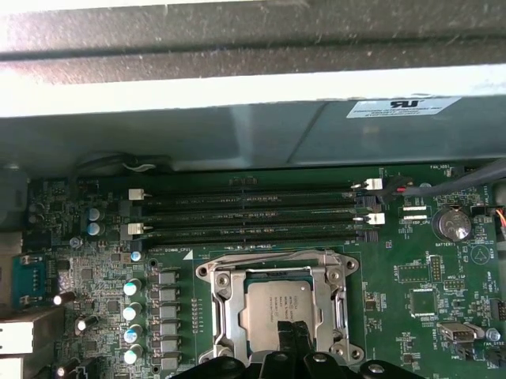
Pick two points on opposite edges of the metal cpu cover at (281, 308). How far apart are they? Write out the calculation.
Physical size ≈ 8.2 cm
Edge pixels: (212, 311), (346, 306)
Size in the image = sqrt((346 - 212)^2 + (311 - 306)^2) = 134 px
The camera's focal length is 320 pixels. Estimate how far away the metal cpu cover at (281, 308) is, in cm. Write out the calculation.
Depth = focal length * physical size / size in the image = 320 * 8.2 / 134 = 19.6 cm
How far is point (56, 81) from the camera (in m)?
0.055
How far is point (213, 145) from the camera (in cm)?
15.5
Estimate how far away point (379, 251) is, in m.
0.201
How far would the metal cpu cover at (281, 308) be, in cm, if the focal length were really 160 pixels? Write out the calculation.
Depth = focal length * physical size / size in the image = 160 * 8.2 / 134 = 9.8 cm
